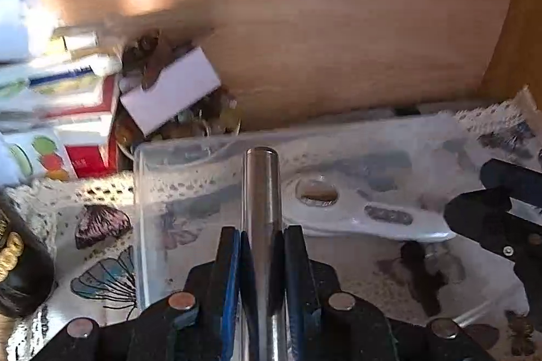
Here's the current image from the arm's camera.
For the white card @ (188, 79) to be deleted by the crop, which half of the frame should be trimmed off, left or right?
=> left
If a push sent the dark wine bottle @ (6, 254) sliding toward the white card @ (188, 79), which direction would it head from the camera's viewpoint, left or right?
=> right
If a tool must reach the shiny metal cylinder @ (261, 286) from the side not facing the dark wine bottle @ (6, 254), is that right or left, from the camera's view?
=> right
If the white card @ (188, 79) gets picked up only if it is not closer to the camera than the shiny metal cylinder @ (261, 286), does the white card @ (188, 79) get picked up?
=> yes
